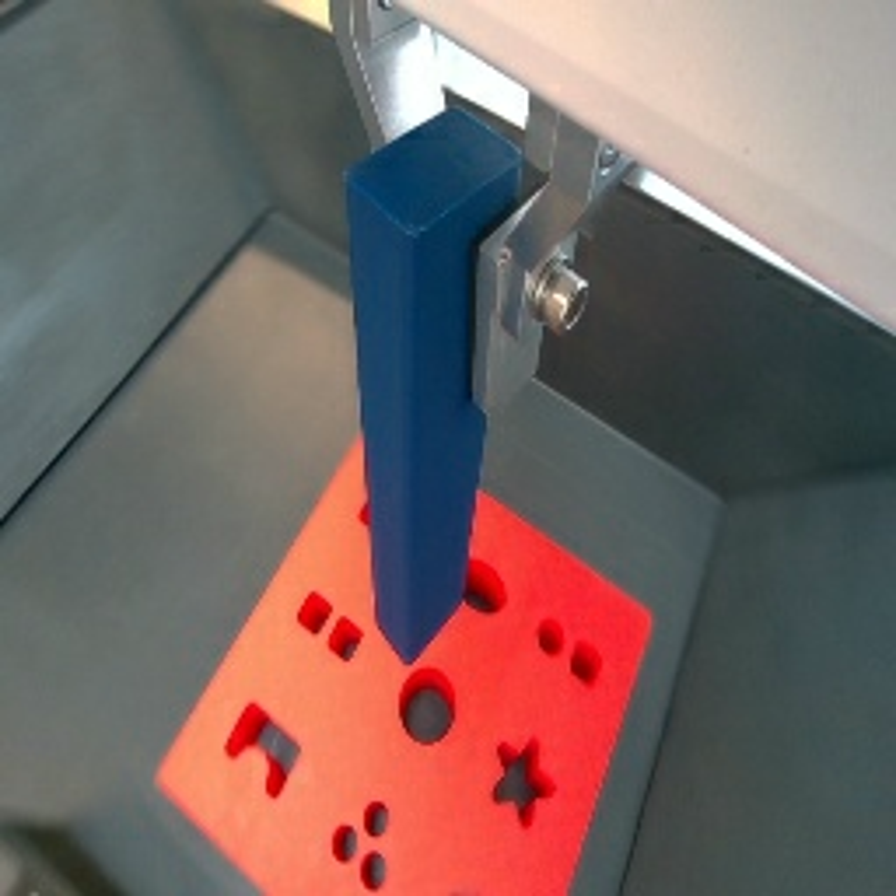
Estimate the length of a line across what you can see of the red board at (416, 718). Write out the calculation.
True span ≈ 22.8 cm
Edge pixels: (252, 619), (585, 820)
Span in pixels = √((585 − 252)² + (820 − 619)²) = 389 px
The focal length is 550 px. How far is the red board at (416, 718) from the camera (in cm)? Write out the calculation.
Depth = focal length × true span / span in pixels = 550 × 22.8 / 389 = 32.2 cm
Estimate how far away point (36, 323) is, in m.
0.44
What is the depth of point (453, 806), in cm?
32.2
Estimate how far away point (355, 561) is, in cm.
37.8
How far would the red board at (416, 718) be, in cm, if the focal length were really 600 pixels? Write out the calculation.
Depth = focal length × true span / span in pixels = 600 × 22.8 / 389 = 35.2 cm
